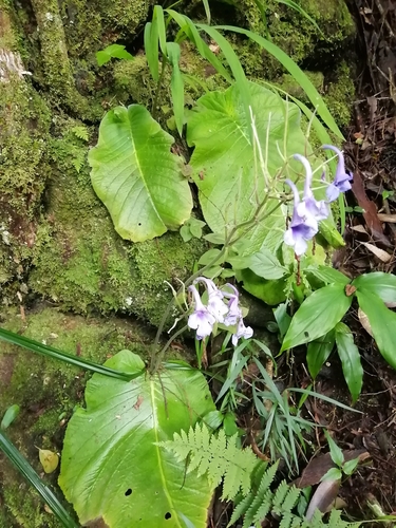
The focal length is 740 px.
In terms of distance to the camera, which is greater: the fern leaflet @ (214, 458) or the flower cluster @ (313, 206)? Format: JSON
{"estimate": "fern leaflet"}
In terms of distance to the camera, which is greater: pixel (383, 41) or pixel (295, 402)? Format: JSON
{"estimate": "pixel (383, 41)"}
Given 100 cm, is the long narrow leaf @ (294, 74) nearer the camera than that? Format: JSON
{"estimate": true}
